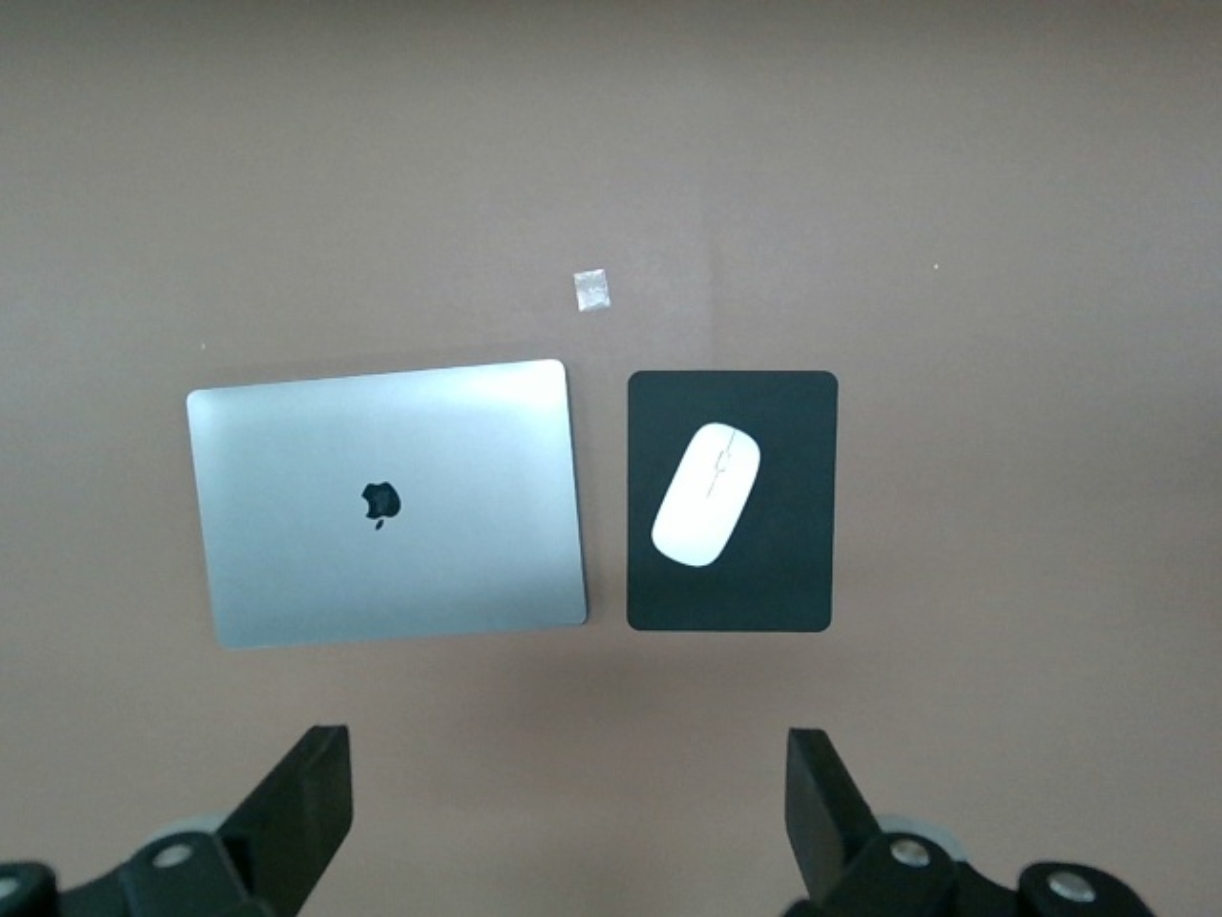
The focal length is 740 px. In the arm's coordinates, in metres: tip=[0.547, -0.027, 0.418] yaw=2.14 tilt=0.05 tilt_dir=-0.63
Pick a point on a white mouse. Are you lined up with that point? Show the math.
White mouse: pixel (715, 476)
Going straight down, the gripper lands at: (629, 488)
Offset right in the image ~ 0.067 m
Offset up in the image ~ 0.008 m
Image right, in the arm's axes = (cos(yaw), sin(yaw)) = (cos(2.14), sin(2.14)) = (-0.539, 0.842)
Image up, in the arm's axes = (-sin(yaw), cos(yaw)) = (-0.842, -0.539)
Move = offset right * image right + offset up * image up = 0.067 * (-0.539, 0.842) + 0.008 * (-0.842, -0.539) = (-0.043, 0.052) m
Target = tip + move = (0.547, -0.027) + (-0.043, 0.052) = (0.504, 0.025) m
Distance to move = sqrt((-0.043)**2 + 0.052**2) = 0.067 m
Lined up (within 0.02 m)? 0.067 >= 0.02, so no
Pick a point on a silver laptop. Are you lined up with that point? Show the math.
Silver laptop: pixel (401, 505)
Going straight down, the gripper lands at: (629, 488)
Offset right in the image ~ -0.178 m
Offset up in the image ~ -0.009 m
Image right, in the arm's axes = (cos(yaw), sin(yaw)) = (cos(2.14), sin(2.14)) = (-0.539, 0.842)
Image up, in the arm's axes = (-sin(yaw), cos(yaw)) = (-0.842, -0.539)
Move = offset right * image right + offset up * image up = -0.178 * (-0.539, 0.842) + (-0.009) * (-0.842, -0.539) = (0.104, -0.145) m
Target = tip + move = (0.547, -0.027) + (0.104, -0.145) = (0.651, -0.172) m
Distance to move = sqrt(0.104**2 + (-0.145)**2) = 0.178 m
Lined up (within 0.02 m)? 0.178 >= 0.02, so no
